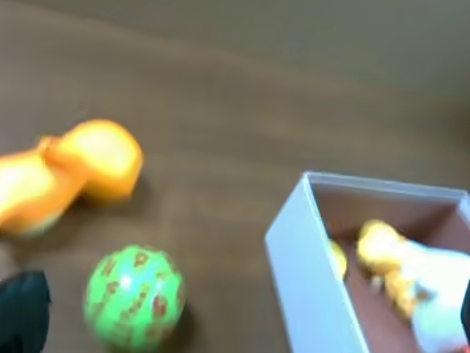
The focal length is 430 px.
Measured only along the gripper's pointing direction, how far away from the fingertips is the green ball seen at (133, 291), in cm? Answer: 12.8 centimeters forward.
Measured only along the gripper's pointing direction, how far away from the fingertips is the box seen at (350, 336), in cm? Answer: 12.2 centimeters forward.
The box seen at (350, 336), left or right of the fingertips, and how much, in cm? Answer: Probably 5.9 centimeters to the right.
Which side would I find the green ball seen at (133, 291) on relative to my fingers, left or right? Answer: For the green ball seen at (133, 291), it's left.
